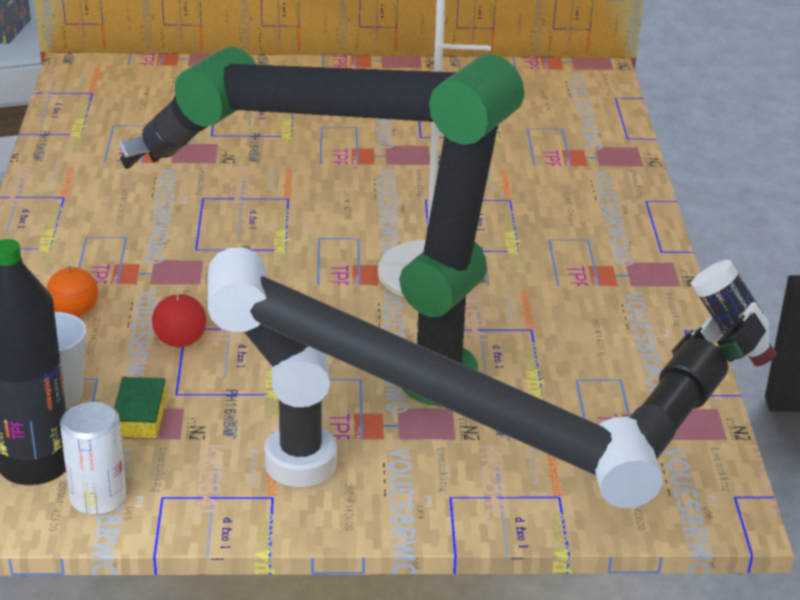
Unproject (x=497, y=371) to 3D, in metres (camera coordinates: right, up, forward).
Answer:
(0.129, -0.094, 2.129)

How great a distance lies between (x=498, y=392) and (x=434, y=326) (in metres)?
0.307

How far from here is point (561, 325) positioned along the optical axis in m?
2.219

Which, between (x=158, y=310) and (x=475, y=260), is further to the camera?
(x=158, y=310)

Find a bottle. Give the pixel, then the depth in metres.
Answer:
[28, 375], 1.831 metres

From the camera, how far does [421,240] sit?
2362 mm

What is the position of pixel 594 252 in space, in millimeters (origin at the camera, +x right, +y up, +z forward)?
(286, 70, 2373)

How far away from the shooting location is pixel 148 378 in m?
2.047

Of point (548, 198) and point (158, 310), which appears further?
point (548, 198)

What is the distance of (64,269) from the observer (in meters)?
2.189

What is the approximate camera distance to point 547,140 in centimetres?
264.9

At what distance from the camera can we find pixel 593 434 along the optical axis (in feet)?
5.587

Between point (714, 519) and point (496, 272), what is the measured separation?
1.856 ft

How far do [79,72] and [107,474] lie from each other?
1.149m

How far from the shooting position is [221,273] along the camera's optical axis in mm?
1783

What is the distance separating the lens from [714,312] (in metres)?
1.878

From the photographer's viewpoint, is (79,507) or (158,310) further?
(158,310)

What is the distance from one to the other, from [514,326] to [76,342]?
0.600 meters

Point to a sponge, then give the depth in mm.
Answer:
[140, 406], 2000 mm
